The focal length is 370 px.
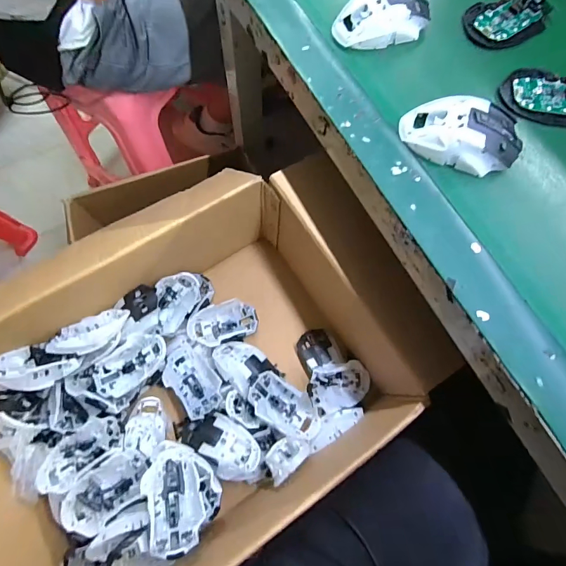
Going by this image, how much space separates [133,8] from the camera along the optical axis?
59.4 cm

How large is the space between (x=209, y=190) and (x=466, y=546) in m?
0.580

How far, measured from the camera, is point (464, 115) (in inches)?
13.43

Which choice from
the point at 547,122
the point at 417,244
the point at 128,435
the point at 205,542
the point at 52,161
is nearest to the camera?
the point at 417,244

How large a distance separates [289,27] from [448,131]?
0.738ft

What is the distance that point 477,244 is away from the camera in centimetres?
33.6

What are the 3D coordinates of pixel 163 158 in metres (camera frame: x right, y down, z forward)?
(-0.284, -0.301, 0.854)

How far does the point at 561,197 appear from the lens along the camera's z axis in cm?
36.3

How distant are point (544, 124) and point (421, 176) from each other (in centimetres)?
16.0

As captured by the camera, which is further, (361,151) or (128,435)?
(128,435)

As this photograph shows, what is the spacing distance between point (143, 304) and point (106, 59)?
449 mm

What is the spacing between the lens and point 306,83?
0.388 metres

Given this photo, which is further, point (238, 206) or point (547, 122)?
point (238, 206)

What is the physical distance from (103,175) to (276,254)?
2.068ft

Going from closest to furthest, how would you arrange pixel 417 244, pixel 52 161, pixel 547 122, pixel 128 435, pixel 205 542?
1. pixel 417 244
2. pixel 547 122
3. pixel 205 542
4. pixel 128 435
5. pixel 52 161

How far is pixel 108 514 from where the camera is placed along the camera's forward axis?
1.625ft

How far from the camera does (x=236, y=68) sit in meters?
0.589

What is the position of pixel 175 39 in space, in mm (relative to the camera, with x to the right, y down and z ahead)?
(-193, -439, 624)

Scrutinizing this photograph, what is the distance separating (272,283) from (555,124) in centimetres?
46.8

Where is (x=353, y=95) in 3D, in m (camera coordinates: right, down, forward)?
(0.077, -0.206, 0.385)

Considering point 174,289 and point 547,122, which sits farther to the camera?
point 174,289

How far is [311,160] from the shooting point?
0.499 metres

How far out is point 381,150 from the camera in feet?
1.200
